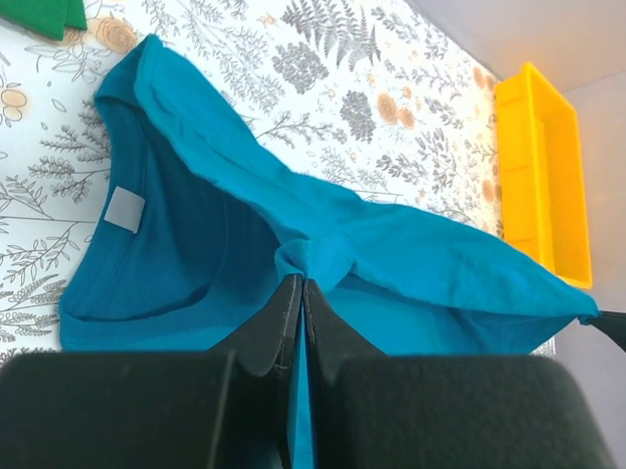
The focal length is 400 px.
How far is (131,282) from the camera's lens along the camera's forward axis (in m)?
0.27

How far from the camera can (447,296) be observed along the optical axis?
38.7 centimetres

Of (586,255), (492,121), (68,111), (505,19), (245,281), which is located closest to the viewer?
(68,111)

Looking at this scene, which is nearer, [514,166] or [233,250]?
[233,250]

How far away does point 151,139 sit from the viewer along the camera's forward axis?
0.28 m

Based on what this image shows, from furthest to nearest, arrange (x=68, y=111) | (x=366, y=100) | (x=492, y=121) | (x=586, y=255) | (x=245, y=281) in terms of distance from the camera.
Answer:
1. (x=586, y=255)
2. (x=492, y=121)
3. (x=366, y=100)
4. (x=245, y=281)
5. (x=68, y=111)

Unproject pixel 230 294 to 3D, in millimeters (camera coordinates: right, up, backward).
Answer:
(-65, -47, -308)

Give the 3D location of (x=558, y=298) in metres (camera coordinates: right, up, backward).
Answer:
(0.263, -0.069, -0.424)

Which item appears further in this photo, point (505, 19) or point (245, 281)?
point (505, 19)

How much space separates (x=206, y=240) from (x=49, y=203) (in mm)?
108

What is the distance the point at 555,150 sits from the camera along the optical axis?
2.728 feet

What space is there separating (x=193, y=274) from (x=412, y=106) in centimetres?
38.3

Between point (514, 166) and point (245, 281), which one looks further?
point (514, 166)

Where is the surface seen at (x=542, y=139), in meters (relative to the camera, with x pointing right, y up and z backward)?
(0.483, 0.201, -0.837)

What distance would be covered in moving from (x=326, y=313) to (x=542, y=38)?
2.557 ft

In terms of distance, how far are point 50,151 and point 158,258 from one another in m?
0.10

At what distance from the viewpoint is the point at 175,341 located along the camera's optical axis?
280 mm

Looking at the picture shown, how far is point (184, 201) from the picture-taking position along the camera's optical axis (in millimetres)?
299

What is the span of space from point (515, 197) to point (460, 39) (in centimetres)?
27.9

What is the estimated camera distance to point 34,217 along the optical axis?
0.24 m

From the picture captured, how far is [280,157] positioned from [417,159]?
0.753 ft

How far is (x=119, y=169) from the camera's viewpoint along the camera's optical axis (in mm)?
271

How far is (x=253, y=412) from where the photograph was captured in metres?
0.05
